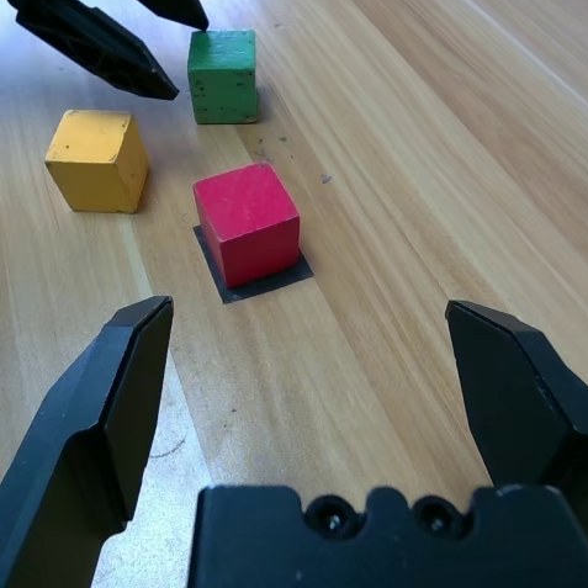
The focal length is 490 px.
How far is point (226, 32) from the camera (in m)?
0.303
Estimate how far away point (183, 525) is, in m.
0.190
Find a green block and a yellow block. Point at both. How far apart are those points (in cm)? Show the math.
Green block: pixel (222, 58), depth ≈ 28.8 cm
Yellow block: pixel (96, 157), depth ≈ 24.6 cm
Gap in the image plane ≈ 9.2 cm
Depth gap = 28.8 − 24.6 = 4.2 cm
Distance = √(gap in the image plane² + depth gap²) = √(9.2² + 4.2²) = 10.1 cm
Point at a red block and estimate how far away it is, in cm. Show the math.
Pixel: (249, 221)
Edge pixels: (233, 171), (267, 274)
Size in pixels = √((267 − 233)² + (274 − 171)²) = 108 px
True size ≈ 5.3 cm
Distance = focal length × true size / size in pixels = 490 × 5.3 / 108 = 24.0 cm
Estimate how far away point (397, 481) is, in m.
0.198
